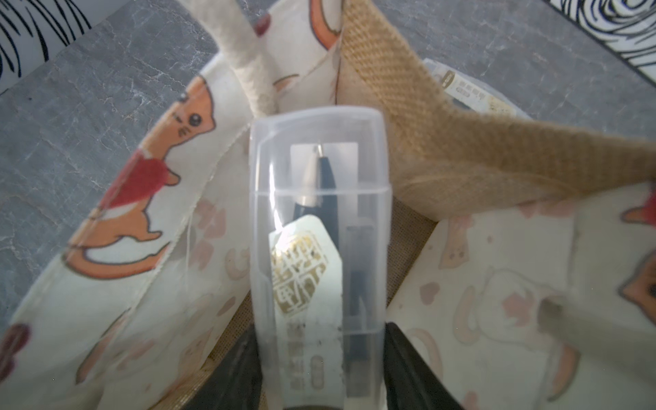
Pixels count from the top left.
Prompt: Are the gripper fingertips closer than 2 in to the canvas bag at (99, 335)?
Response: no

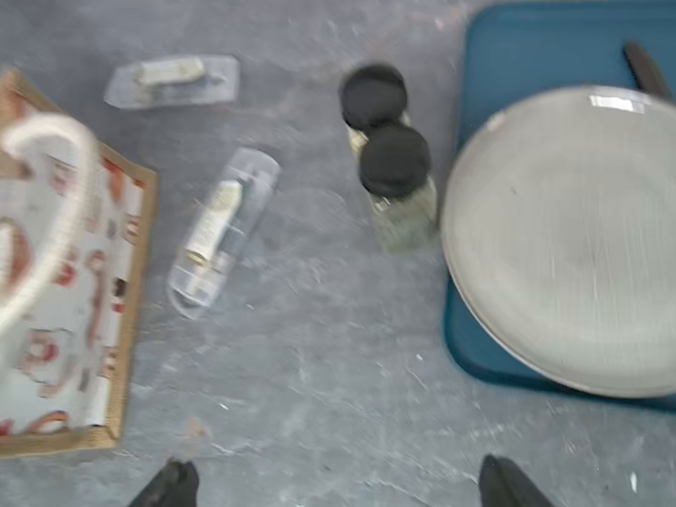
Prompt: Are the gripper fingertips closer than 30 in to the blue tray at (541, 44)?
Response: yes

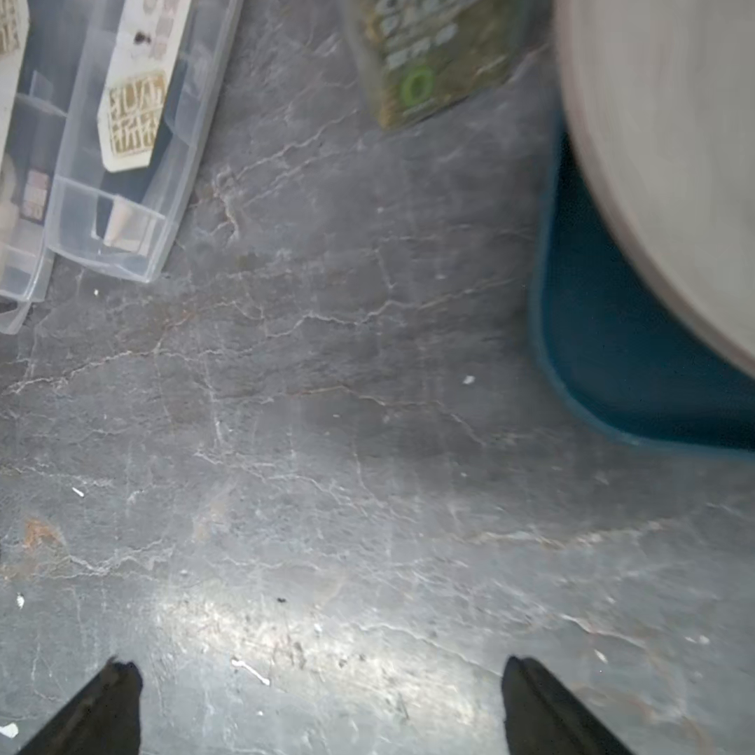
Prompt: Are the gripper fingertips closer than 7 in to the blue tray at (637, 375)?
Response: yes

